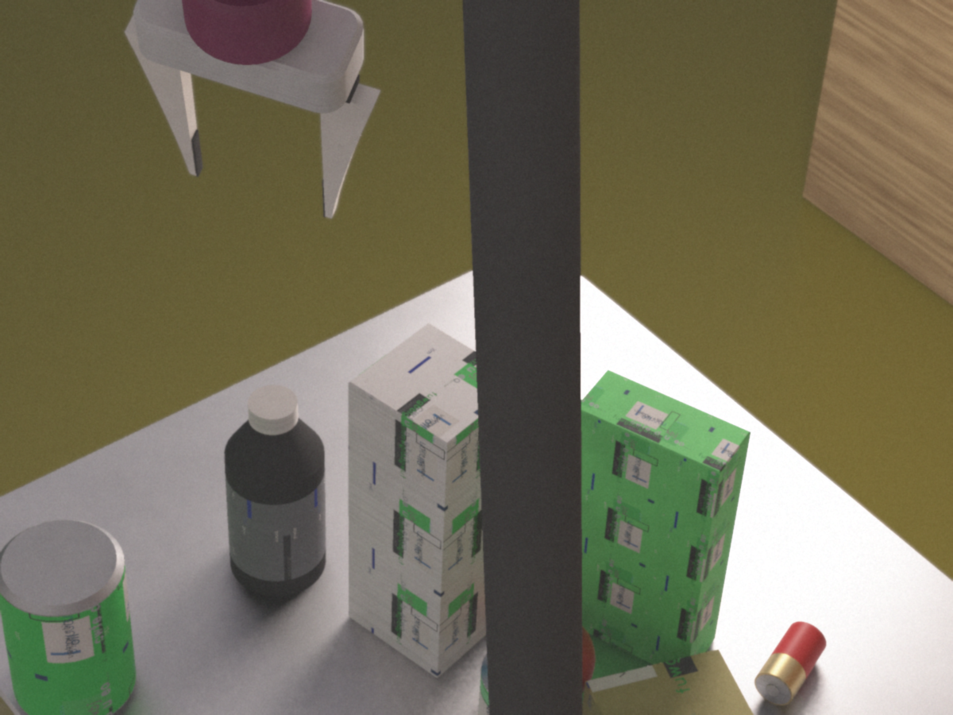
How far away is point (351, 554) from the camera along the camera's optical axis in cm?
132.9

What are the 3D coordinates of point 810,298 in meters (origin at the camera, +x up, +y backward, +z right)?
(0.076, -2.780, 0.427)

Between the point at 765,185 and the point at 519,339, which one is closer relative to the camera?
the point at 519,339

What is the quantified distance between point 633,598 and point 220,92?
1864 millimetres

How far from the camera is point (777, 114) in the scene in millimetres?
3071

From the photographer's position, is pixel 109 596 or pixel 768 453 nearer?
pixel 109 596

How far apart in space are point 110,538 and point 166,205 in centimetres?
164.2

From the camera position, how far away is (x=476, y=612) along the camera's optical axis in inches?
52.65

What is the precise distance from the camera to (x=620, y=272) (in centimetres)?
280.4

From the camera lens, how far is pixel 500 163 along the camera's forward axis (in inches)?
30.76

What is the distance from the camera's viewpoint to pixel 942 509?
8.248 feet

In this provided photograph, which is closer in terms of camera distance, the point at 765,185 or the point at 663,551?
the point at 663,551

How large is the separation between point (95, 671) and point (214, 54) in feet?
1.477

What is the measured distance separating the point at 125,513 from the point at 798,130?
5.912 feet

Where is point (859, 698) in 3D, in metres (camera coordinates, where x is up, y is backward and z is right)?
(-0.210, -1.340, 0.236)

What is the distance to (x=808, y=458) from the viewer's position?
256.7 cm

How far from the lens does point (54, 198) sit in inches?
112.97
